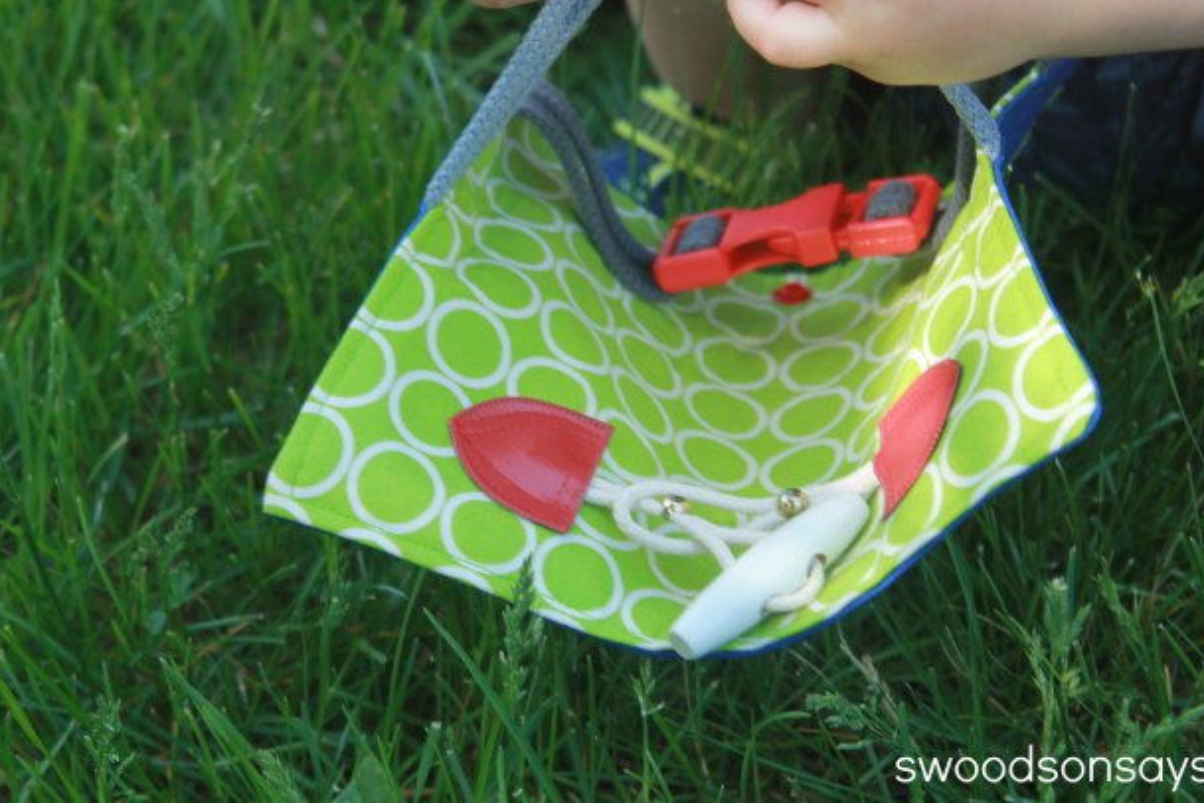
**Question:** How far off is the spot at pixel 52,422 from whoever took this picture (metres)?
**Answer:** 0.656

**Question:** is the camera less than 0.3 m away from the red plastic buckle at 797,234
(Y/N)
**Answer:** N

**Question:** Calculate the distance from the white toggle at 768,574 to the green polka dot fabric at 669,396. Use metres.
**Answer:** 0.081

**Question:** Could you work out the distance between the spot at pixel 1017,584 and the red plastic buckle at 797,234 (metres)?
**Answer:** 0.095

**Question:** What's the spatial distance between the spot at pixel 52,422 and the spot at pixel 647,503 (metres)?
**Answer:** 0.152

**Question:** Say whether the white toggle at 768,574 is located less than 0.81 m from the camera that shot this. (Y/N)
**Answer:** Y

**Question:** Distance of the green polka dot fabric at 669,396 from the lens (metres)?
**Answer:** 0.641

